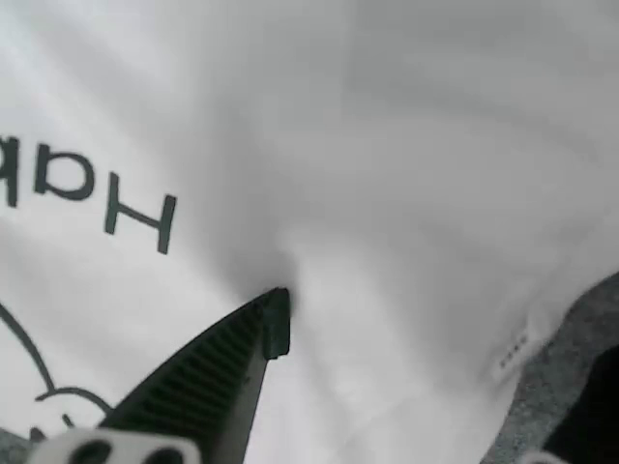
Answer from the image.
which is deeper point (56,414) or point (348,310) point (56,414)
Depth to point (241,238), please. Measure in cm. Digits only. 12.3
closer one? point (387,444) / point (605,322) point (605,322)
